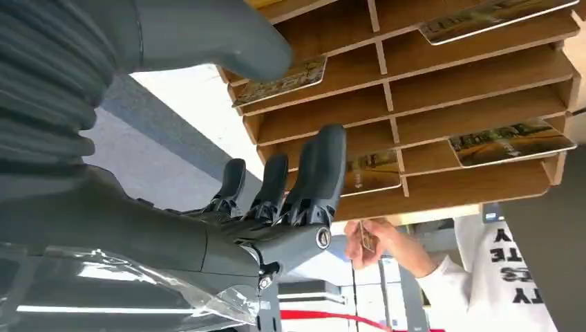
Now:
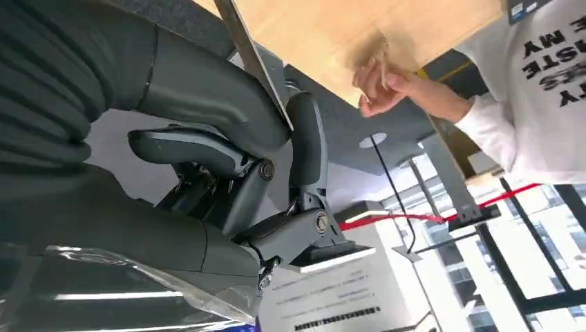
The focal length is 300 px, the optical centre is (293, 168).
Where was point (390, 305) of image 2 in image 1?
out of view
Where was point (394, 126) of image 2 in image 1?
hidden
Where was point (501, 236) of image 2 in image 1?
out of view
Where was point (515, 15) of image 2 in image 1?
[489, 218]
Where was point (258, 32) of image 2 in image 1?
[257, 166]
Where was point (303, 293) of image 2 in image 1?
out of view
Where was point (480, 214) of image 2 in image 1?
out of view
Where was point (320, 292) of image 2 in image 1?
out of view
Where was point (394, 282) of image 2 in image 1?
out of view
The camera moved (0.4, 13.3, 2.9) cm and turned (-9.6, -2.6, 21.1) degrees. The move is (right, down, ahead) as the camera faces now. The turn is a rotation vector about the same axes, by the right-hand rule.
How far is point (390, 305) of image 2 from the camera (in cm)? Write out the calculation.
Match in image 1: out of view, so can't triangulate
Estimated depth ≈ 457.3 cm
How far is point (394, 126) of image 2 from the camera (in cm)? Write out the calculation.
Match in image 1: hidden, so can't triangulate
Estimated depth ≈ 281.0 cm
